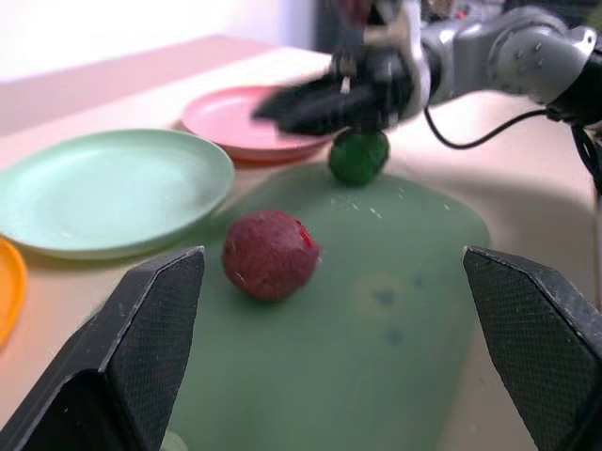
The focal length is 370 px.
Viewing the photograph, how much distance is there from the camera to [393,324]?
0.230 m

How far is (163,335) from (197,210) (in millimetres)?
246

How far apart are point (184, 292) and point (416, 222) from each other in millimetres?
260

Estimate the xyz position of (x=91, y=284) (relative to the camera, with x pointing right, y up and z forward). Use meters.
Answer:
(-0.140, -0.038, 0.246)

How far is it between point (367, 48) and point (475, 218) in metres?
0.170

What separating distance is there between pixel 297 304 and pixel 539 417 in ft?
0.573

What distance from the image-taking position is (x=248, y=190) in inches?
13.63

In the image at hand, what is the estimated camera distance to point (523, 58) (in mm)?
274

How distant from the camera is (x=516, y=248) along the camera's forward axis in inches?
11.65

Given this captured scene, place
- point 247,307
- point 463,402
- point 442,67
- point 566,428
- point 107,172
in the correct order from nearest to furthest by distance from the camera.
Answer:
point 566,428
point 463,402
point 247,307
point 442,67
point 107,172

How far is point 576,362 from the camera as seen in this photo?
61mm

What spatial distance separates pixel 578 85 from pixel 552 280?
28.5cm

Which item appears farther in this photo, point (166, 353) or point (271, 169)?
point (271, 169)

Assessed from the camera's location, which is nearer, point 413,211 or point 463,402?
point 463,402

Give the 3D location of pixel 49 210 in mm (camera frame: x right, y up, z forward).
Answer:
(-207, 13, 302)

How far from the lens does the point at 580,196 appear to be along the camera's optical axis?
0.363 metres

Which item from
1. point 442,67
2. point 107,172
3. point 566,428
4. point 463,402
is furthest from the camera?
point 107,172

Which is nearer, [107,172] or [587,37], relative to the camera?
[587,37]

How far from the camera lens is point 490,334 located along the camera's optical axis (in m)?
0.087

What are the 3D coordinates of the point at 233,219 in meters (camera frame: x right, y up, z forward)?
(-0.056, 0.006, 0.307)

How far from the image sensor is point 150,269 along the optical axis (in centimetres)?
7.6

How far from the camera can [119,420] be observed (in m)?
0.060

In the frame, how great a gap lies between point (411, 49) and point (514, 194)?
190 millimetres
